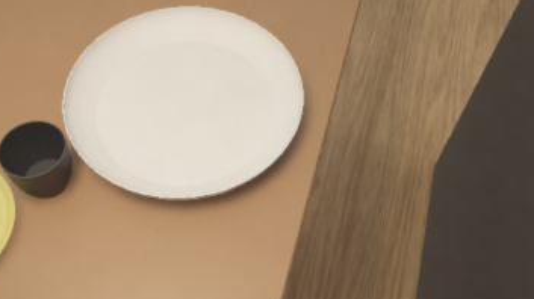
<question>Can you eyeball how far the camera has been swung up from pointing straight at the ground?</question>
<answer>33 deg</answer>
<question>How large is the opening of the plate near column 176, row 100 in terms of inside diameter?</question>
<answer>0.247 m</answer>
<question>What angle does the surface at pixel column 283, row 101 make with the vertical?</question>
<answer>60 deg</answer>
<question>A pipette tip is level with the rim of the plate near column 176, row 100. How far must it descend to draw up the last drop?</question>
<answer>0.027 m</answer>
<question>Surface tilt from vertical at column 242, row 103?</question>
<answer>90 deg</answer>
